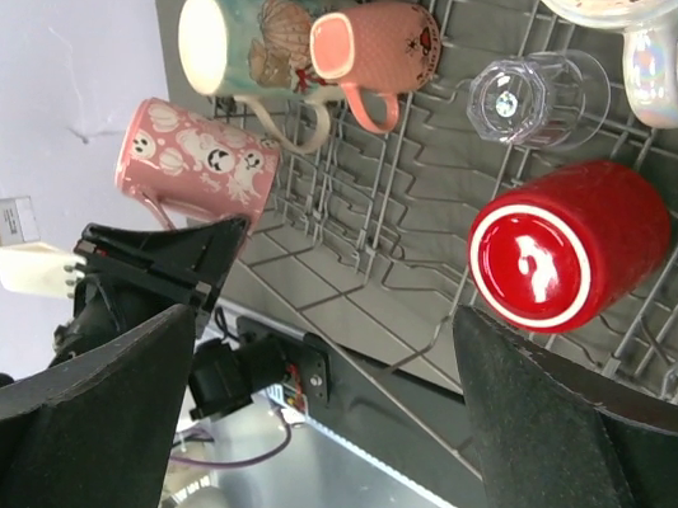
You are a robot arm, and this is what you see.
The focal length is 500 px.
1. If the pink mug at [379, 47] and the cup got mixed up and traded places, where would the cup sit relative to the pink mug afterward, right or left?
left
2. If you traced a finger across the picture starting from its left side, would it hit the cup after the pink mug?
yes
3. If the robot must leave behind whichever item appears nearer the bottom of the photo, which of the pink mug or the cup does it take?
the pink mug
